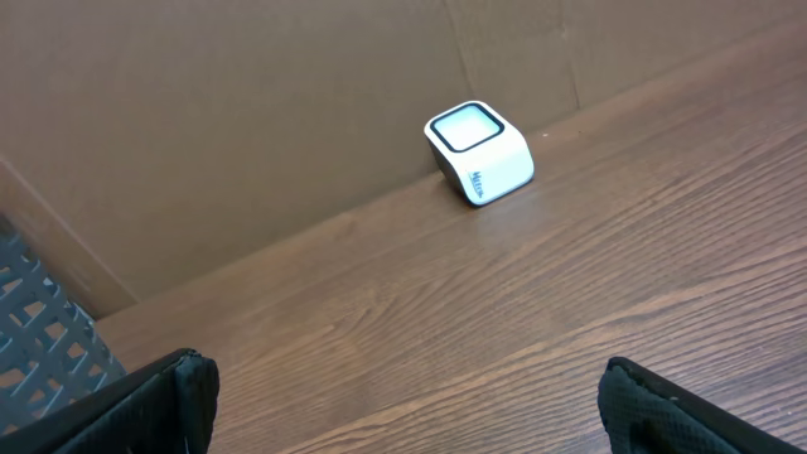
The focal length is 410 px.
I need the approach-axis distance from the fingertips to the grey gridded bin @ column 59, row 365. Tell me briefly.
I'd say 13.7 cm.

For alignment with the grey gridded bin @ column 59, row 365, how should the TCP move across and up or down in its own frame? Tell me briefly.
Go 23.8 cm left and 13.5 cm down.

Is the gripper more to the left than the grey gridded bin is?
No.

